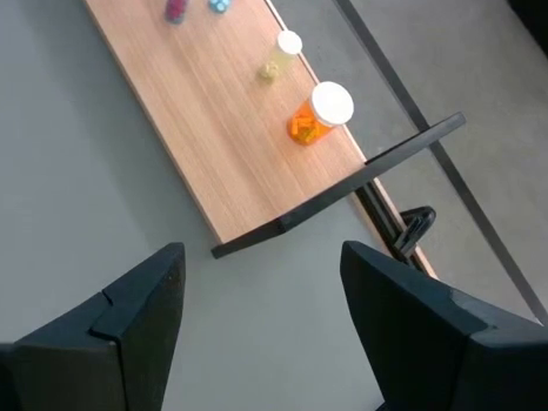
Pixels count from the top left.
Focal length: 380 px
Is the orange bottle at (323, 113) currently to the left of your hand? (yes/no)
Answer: No
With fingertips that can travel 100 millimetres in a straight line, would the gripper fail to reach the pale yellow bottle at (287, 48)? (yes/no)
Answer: Yes
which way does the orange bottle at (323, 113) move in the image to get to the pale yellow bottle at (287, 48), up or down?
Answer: Up
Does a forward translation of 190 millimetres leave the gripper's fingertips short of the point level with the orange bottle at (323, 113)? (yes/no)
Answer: Yes
